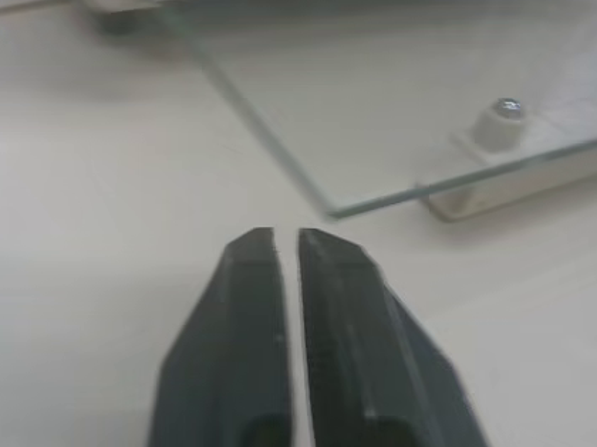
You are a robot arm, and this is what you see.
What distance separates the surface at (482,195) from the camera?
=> 170 millimeters
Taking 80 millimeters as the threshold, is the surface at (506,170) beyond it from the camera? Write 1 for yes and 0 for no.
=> 1
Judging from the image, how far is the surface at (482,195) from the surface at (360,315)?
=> 112 millimeters
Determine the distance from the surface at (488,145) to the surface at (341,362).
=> 145 millimeters
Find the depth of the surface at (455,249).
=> 171 millimeters
